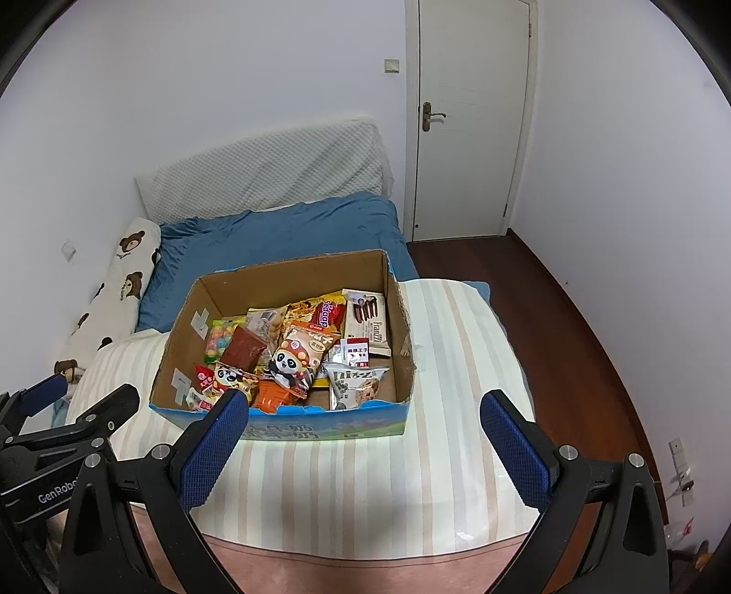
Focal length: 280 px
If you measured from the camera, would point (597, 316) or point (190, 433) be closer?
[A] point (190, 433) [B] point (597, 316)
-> [A]
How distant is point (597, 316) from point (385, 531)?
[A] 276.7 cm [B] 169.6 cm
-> [B]
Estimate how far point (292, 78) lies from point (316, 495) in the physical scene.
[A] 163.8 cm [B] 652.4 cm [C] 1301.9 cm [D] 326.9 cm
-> [A]
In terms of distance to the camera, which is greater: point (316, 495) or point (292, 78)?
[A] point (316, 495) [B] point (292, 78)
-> [B]
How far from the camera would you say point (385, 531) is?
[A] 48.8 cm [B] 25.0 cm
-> [B]
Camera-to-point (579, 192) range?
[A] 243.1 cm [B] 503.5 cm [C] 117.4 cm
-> [C]
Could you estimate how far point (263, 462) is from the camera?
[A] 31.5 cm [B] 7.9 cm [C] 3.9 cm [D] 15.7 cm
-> [A]
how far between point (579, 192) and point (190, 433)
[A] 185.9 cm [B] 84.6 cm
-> [A]
